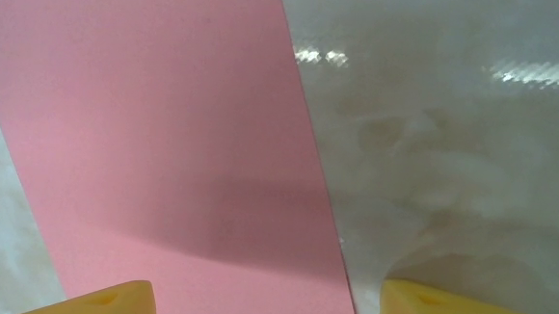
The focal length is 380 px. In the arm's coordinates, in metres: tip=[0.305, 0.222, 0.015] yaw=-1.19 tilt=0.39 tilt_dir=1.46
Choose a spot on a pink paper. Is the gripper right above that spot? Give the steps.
Pink paper: pixel (130, 44)
Spot straight below the gripper: (275, 282)
Gap right in the picture ≈ -0.036 m
Gap up in the picture ≈ 0.060 m
Picture right, in the arm's axes = (cos(yaw), sin(yaw)) = (cos(-1.19), sin(-1.19)) = (0.372, -0.928)
Picture up, in the arm's axes = (-sin(yaw), cos(yaw)) = (0.928, 0.372)
Move = gap right * picture right + gap up * picture up = -0.036 * (0.372, -0.928) + 0.060 * (0.928, 0.372) = (0.042, 0.056) m
New position = tip + move = (0.305, 0.222) + (0.042, 0.056) = (0.347, 0.278) m
Length of the move = sqrt(0.042^2 + 0.056^2) = 0.070 m
Lined up (within 0.02 m)? 0.070 >= 0.02, so no
